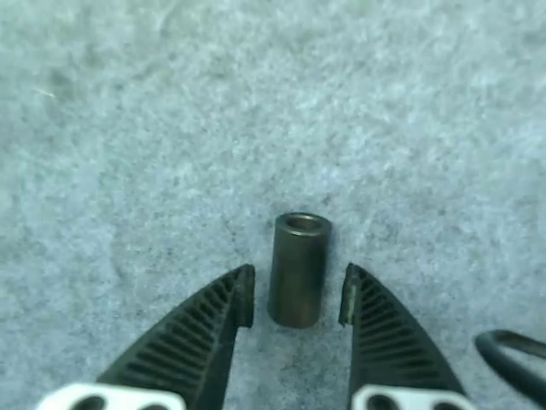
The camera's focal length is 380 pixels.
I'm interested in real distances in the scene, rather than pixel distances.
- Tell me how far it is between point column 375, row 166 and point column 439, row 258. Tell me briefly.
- Around 3.8 centimeters.
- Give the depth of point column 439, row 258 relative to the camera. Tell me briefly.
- Around 12.7 centimeters.
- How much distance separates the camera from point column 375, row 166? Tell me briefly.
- It's about 11.9 centimeters away.
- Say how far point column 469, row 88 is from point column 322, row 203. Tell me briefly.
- 5.3 centimeters
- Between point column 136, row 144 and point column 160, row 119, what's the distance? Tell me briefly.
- About 1.2 centimeters apart.
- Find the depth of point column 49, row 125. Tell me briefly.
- Roughly 12.4 centimeters.
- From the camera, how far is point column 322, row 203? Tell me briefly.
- It's about 12.4 centimeters away.
